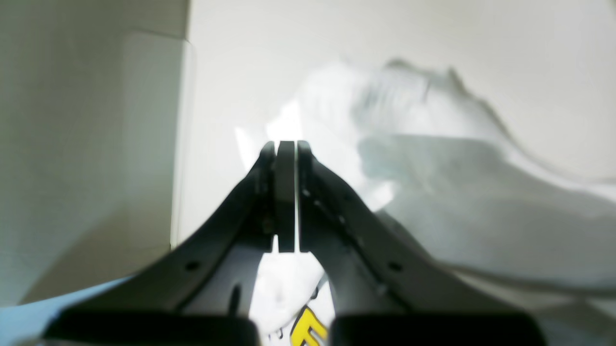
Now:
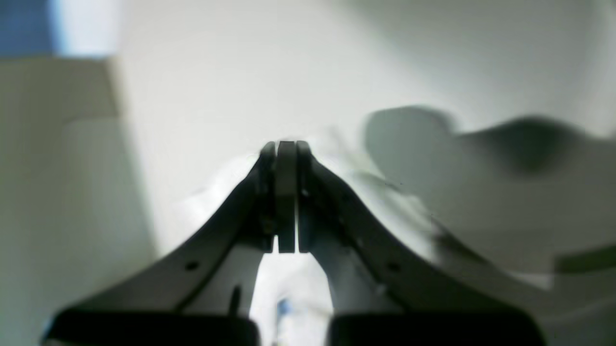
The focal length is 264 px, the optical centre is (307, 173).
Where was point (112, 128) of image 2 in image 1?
[175, 45]
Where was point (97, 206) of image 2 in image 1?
[142, 123]
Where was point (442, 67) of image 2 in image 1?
out of view
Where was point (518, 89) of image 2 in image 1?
out of view
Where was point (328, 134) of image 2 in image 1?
[507, 53]
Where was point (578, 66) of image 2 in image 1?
out of view
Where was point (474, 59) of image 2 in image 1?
out of view
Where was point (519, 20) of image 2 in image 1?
out of view
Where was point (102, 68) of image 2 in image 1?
out of view
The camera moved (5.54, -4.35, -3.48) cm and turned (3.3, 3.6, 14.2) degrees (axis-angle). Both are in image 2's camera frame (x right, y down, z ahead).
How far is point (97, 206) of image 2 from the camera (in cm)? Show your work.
Same point in image 1: (142, 123)
Lens distortion: small
Corrected for the turn = (142, 123) rotated by (-3.3, -3.6, -14.2) degrees = (113, 182)
Parallax in y = 182 − 206 = -24 px
Pixels from centre = 182 − 173 = 9 px
Depth = (focal length × move down − pixels from centre × move ahead) / parallax = (264 × (-4.35) − 9 × (-3.48)) / (-24) = (-1148.4 − (-31.32)) / (-24) = -1117.08 / (-24) = 46.5 cm
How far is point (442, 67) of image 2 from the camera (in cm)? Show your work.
Same point in image 1: out of view, so can't triangulate
Depth ≈ 10.7 cm
